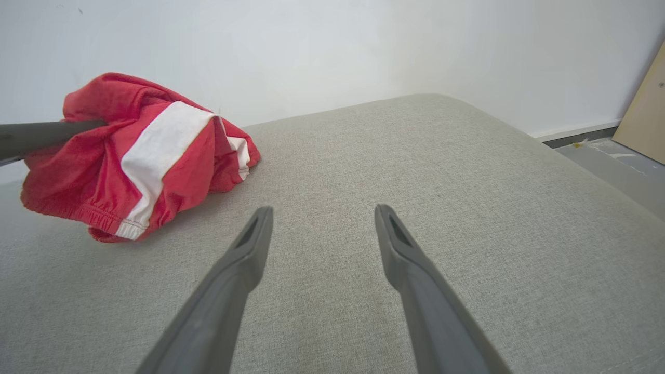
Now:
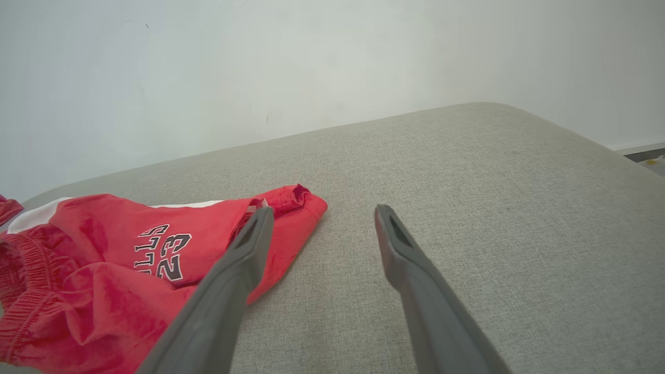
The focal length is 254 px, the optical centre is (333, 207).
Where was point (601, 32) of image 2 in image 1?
[536, 26]
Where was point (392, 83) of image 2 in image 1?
[345, 74]
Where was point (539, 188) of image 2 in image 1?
[467, 176]
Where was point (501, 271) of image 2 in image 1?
[429, 252]
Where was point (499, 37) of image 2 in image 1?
[444, 29]
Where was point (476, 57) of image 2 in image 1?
[423, 49]
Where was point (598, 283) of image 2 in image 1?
[509, 257]
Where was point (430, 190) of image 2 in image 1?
[373, 181]
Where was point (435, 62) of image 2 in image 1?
[385, 53]
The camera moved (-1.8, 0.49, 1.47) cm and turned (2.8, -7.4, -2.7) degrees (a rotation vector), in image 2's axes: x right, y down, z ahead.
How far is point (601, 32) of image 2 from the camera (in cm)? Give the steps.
In image 1: (536, 26)
Lens distortion: too large to triangulate
Depth ≈ 52.7 cm
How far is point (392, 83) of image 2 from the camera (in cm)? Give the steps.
In image 1: (345, 74)
Lens distortion: small
Without the rotation = (345, 74) rotated by (-2.8, 7.4, 2.7) degrees = (384, 89)
Shift in x = 384 − 392 = -8 px, too small to triangulate
Depth ≈ 59.1 cm
